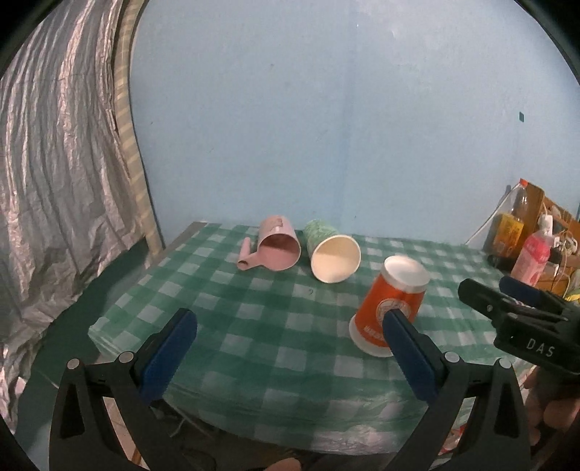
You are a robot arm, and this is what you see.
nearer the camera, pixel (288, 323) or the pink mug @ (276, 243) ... pixel (288, 323)
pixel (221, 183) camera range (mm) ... 509
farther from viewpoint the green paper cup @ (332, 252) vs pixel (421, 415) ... green paper cup @ (332, 252)
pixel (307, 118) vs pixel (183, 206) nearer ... pixel (307, 118)
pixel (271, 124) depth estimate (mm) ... 435
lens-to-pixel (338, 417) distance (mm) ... 174
